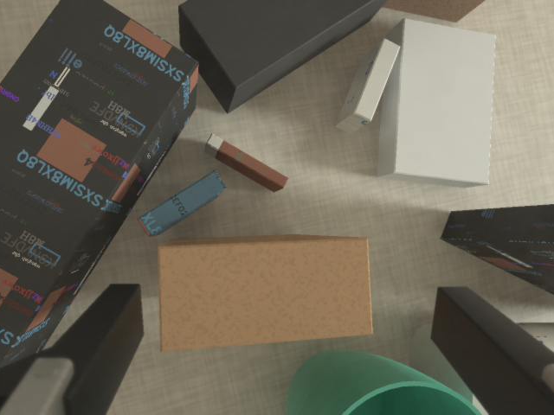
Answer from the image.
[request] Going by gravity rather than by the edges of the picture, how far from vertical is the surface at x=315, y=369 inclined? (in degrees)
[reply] 10 deg
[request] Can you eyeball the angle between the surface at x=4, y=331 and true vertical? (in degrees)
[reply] 90 deg
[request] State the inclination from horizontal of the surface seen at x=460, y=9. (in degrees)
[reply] 90 deg
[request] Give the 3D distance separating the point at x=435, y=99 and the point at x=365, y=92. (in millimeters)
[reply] 54 millimeters
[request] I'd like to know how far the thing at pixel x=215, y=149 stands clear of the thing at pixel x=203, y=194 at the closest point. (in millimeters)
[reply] 18 millimeters
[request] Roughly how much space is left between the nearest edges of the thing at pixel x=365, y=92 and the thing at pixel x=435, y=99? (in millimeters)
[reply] 5 millimeters
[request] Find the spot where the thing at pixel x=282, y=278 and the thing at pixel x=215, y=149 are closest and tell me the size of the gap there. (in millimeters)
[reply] 28 millimeters
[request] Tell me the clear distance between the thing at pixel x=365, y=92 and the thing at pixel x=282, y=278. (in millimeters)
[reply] 80 millimeters
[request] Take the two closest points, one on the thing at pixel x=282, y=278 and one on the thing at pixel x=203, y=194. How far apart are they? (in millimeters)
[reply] 6 millimeters
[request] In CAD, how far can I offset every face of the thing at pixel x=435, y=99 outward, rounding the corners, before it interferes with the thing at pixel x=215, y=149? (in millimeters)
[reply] 70 millimeters
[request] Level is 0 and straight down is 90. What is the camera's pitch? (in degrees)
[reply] 77 deg
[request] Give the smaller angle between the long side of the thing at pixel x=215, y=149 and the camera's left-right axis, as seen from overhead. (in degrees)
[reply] 29 deg
